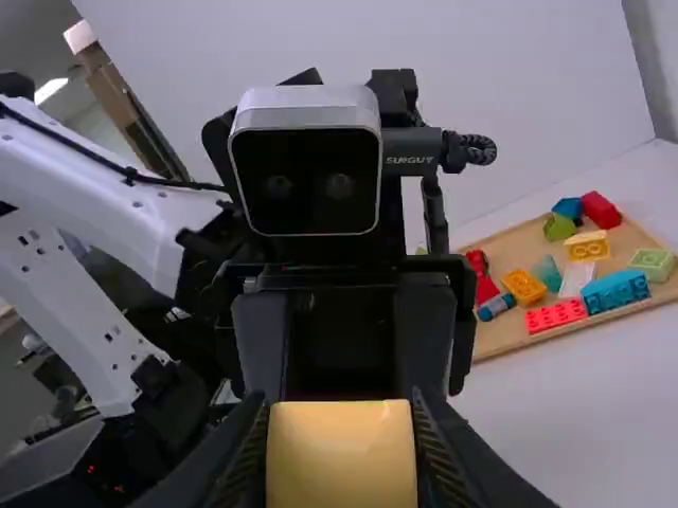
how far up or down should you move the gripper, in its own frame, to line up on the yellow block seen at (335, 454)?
down 3 millimeters
